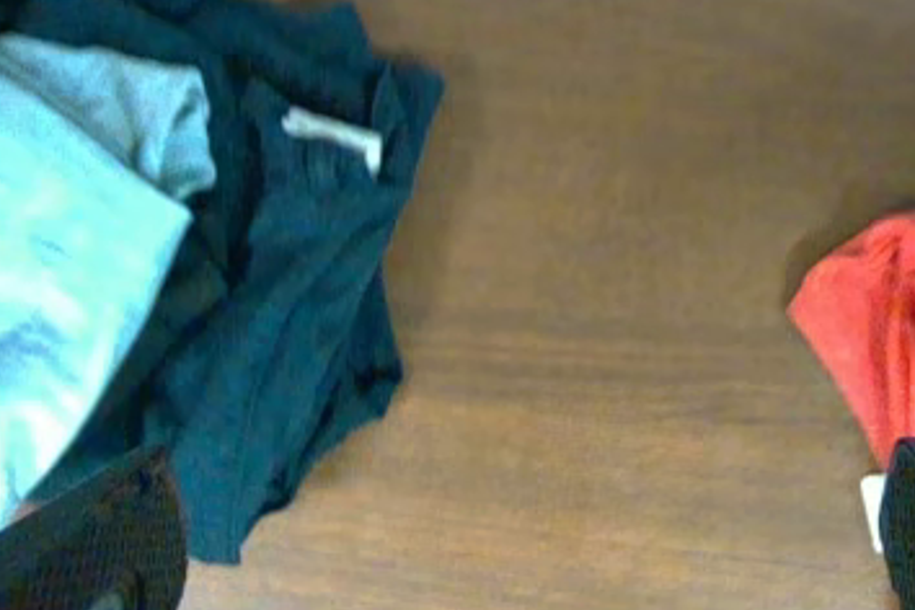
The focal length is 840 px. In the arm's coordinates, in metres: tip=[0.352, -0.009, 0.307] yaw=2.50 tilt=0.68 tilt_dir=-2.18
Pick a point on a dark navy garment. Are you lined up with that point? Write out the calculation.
Dark navy garment: pixel (259, 370)
Spot straight below the gripper: (552, 405)
Gap right in the picture ≈ -0.120 m
Gap up in the picture ≈ 0.014 m
Picture right, in the arm's axes = (cos(yaw), sin(yaw)) = (cos(2.50), sin(2.50)) = (-0.801, 0.598)
Picture up, in the arm's axes = (-sin(yaw), cos(yaw)) = (-0.598, -0.801)
Move = gap right × picture right + gap up × picture up = -0.120 × (-0.801, 0.598) + 0.014 × (-0.598, -0.801) = (0.088, -0.083) m
Target = tip + move = (0.352, -0.009) + (0.088, -0.083) = (0.440, -0.092) m
Length of the move = √(0.088² + (-0.083)²) = 0.121 m
Lined up (within 0.02 m)? 0.121 ≥ 0.02, so no
